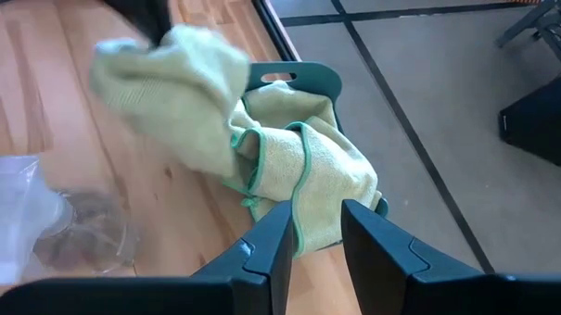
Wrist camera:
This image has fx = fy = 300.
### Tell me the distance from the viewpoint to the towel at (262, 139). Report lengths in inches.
approx. 12.3 inches

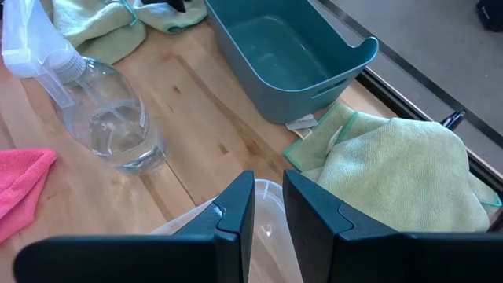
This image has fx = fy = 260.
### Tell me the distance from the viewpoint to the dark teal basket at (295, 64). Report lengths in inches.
approx. 18.8 inches

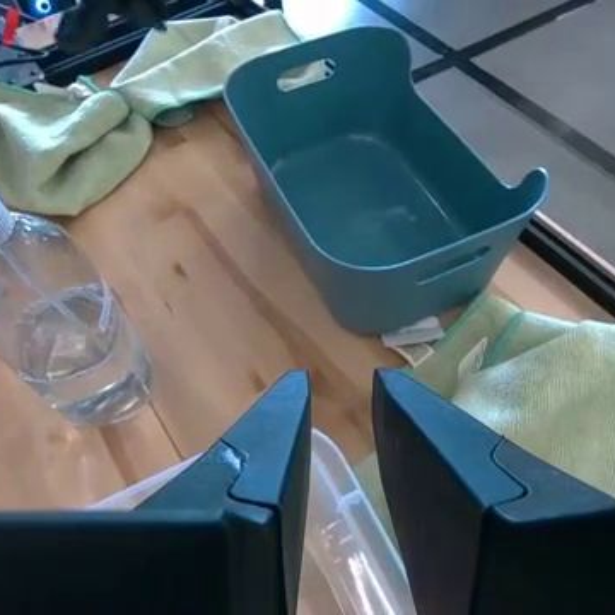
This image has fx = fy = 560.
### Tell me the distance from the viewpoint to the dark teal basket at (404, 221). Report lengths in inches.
approx. 20.9 inches

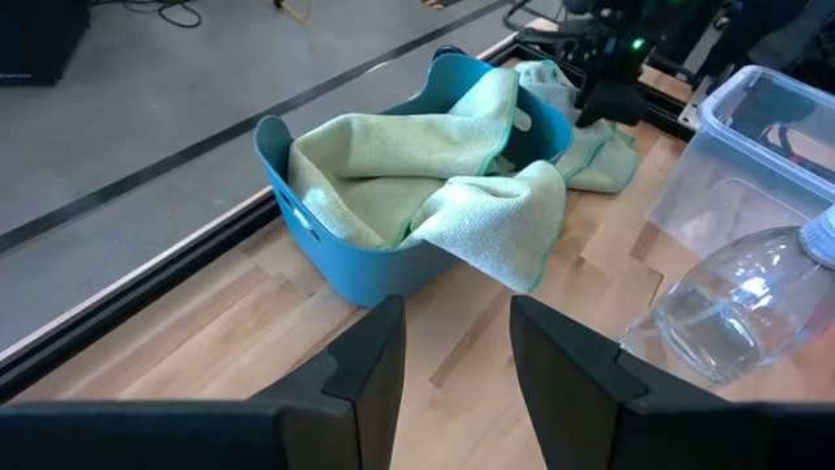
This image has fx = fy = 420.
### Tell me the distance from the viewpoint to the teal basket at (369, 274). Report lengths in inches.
approx. 12.9 inches

